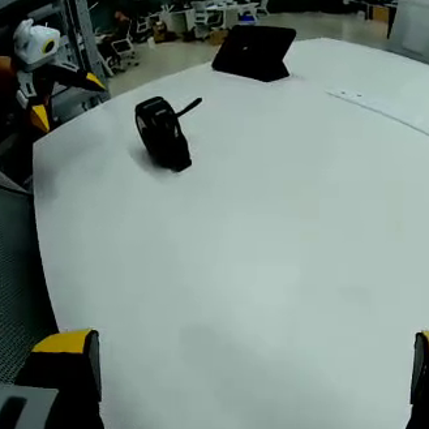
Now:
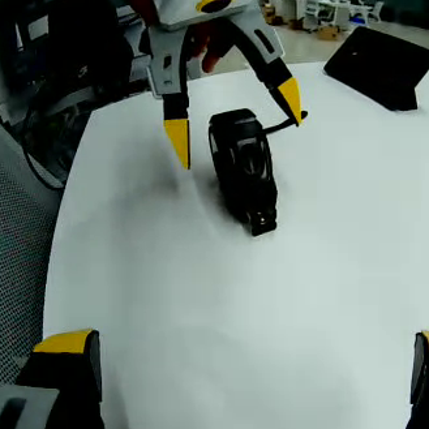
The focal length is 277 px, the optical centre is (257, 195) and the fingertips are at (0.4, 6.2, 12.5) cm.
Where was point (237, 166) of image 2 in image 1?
[158, 126]
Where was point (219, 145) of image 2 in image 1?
[145, 121]
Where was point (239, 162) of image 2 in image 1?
[159, 124]
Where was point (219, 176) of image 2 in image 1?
[147, 147]
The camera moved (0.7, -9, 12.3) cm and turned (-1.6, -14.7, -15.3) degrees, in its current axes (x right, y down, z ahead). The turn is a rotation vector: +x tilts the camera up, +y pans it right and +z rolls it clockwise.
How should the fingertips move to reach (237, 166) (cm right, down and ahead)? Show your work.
Same point in image 1: (158, 126)
Lens distortion: too large to triangulate
Depth by eye ≈ 24.2 cm
Right of the camera = (x - centre x) · depth / focal length = (237 - 257) · 24.2 / 277 = -1.7 cm
Down from the camera = (y - centre y) · depth / focal length = (166 - 195) · 24.2 / 277 = -2.5 cm
From the fingertips = (right, down, depth) - fingertips = (-1.7, -2.5, 24.2) - (0.4, 6.2, 12.5) = (-2.1, -8.7, 11.7) cm
If I closed now, would that point be between the fingertips? no
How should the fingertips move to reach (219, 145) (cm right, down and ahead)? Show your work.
Same point in image 1: (145, 121)
Lens distortion: too large to triangulate
Depth by eye ≈ 25.2 cm
Right of the camera ≈ -3.5 cm
Down from the camera ≈ -4.7 cm
From the fingertips = (right, down, depth) - fingertips = (-3.5, -4.7, 25.2) - (0.4, 6.2, 12.5) = (-3.9, -10.9, 12.7) cm
If I closed now, would that point be between the fingertips? no
